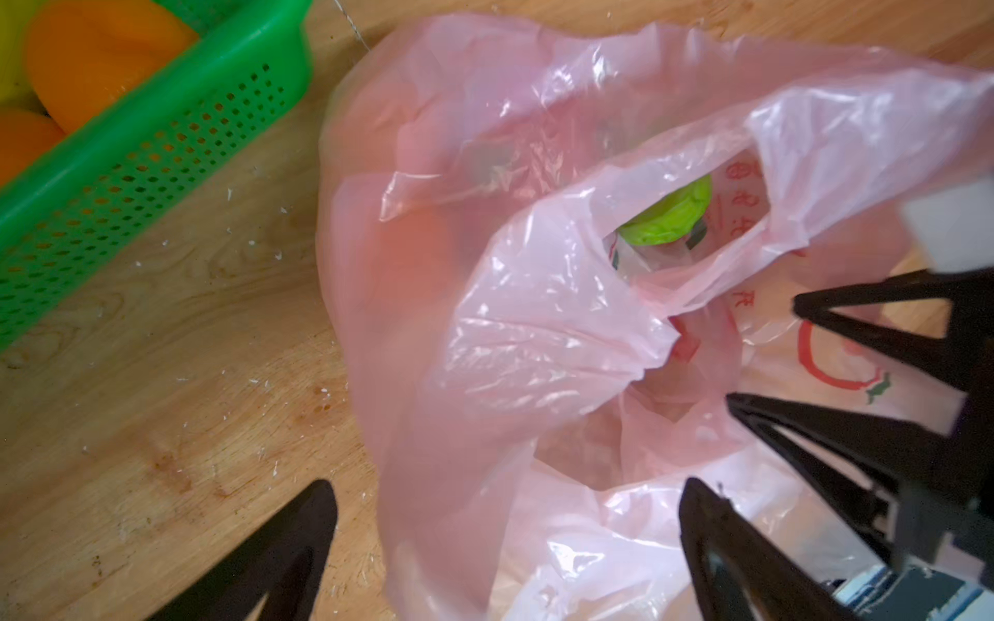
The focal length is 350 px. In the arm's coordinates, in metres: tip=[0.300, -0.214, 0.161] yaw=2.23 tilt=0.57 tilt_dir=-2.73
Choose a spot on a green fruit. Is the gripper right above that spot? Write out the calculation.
Green fruit: pixel (668, 221)
Spot straight below the gripper: (468, 398)
Error right in the picture ≈ 0.108 m
Error up in the picture ≈ 0.100 m
Picture right, in the arm's axes = (cos(yaw), sin(yaw)) = (cos(2.23), sin(2.23)) = (-0.612, 0.790)
Picture up, in the arm's axes = (-sin(yaw), cos(yaw)) = (-0.790, -0.612)
Move = error right × picture right + error up × picture up = 0.108 × (-0.612, 0.790) + 0.100 × (-0.790, -0.612) = (-0.145, 0.024) m
Goal = tip + move = (0.300, -0.214) + (-0.145, 0.024) = (0.155, -0.190) m
Length of the move = √((-0.145)² + 0.024²) = 0.147 m
Lined up (within 0.02 m)? 0.147 ≥ 0.02, so no
